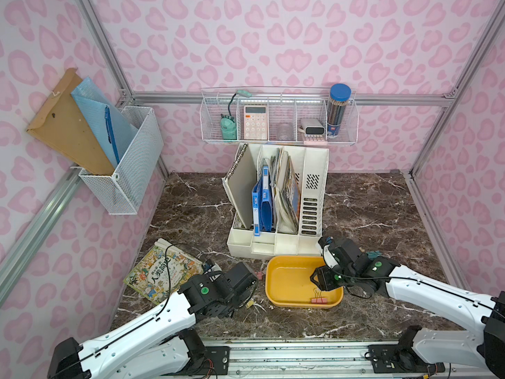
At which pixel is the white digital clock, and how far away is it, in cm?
(311, 128), 90.1 cm
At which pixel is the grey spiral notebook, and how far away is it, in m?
(239, 179), 0.831 m
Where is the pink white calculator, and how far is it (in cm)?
(255, 121), 96.8 cm
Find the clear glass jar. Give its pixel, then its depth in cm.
(284, 131), 97.2 cm
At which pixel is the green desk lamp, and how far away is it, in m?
(228, 126), 0.924 m
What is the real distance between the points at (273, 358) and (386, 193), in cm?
79.5
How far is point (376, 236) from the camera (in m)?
1.011
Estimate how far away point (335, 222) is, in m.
1.055
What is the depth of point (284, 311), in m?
0.839
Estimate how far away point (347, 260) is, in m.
0.649
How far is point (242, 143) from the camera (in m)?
0.951
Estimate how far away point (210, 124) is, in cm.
103.9
